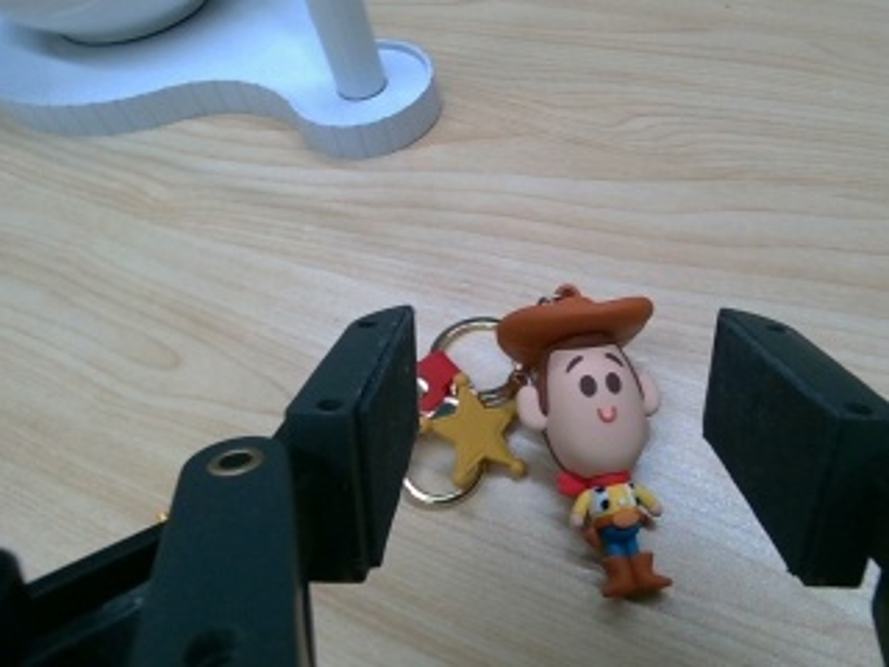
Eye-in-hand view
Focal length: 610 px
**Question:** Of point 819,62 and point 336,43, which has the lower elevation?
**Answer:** Point 819,62.

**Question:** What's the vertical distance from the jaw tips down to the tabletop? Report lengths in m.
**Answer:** Roughly 0.053 meters.

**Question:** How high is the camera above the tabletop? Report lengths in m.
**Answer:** Roughly 0.149 meters.

